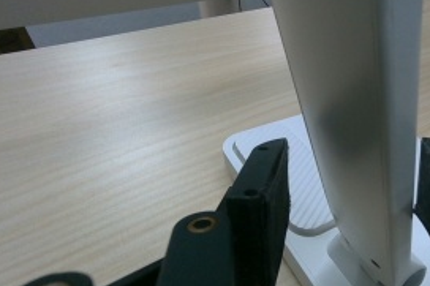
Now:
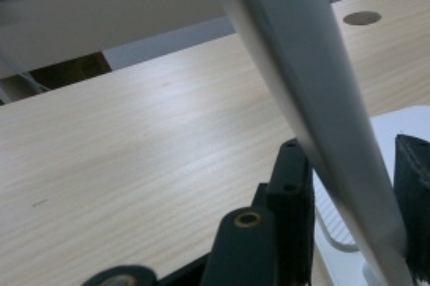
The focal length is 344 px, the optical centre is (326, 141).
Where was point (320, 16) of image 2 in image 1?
moved
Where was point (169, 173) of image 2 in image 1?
[111, 157]
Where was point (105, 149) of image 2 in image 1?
[30, 129]
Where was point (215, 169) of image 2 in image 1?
[164, 156]
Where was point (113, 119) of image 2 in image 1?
[42, 98]
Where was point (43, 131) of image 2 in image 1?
out of view
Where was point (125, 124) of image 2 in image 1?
[58, 104]
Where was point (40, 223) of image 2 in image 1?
out of view
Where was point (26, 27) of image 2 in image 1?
out of view
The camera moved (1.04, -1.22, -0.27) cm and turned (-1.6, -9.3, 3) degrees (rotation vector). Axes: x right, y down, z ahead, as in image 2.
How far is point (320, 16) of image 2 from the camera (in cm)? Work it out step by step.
Match in image 1: it moved, so can't triangulate
Depth by eye ≈ 4.6 cm
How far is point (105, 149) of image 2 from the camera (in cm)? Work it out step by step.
Match in image 1: (30, 129)
Lens distortion: small
With the camera's turn undone = (30, 129) rotated by (1.6, 9.3, -3) degrees = (115, 134)
Shift in y = 134 - 149 = -15 px
Pixels from centre = 134 - 141 = -7 px
Depth = (focal length · move down - pixels from centre · move ahead) / shift = (344 · (-1.22) - (-7) · (-0.27)) / (-15) = (-419.68 - 1.89) / (-15) = -421.57 / (-15) = 28.1 cm
